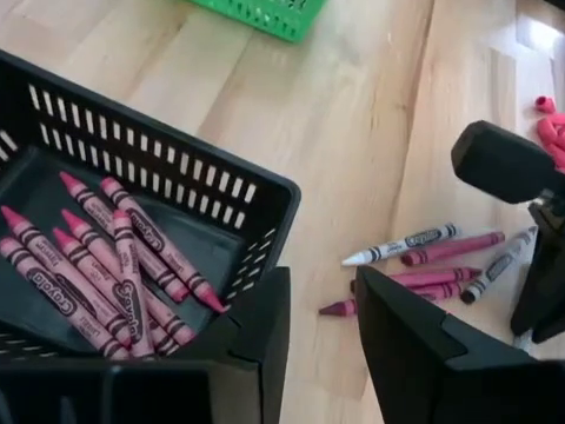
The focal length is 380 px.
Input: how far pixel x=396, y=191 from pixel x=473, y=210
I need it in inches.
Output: 2.4 inches.
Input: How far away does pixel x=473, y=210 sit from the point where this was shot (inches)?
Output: 10.6 inches.
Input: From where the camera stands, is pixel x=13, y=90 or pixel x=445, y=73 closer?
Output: Pixel x=13, y=90.
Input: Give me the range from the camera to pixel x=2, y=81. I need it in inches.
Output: 6.8 inches.
